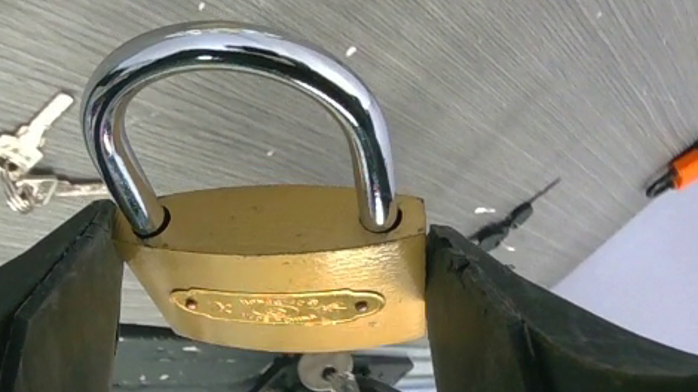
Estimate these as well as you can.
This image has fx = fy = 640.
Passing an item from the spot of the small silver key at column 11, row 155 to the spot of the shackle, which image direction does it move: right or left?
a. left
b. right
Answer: b. right
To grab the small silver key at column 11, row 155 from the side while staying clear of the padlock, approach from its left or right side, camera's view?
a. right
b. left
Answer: b. left
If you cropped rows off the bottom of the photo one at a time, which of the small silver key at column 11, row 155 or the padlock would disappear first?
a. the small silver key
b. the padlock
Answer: b. the padlock
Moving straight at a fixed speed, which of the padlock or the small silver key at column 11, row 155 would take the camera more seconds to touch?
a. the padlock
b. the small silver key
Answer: b. the small silver key
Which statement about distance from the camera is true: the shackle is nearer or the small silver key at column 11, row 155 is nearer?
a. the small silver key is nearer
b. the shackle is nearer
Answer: b. the shackle is nearer
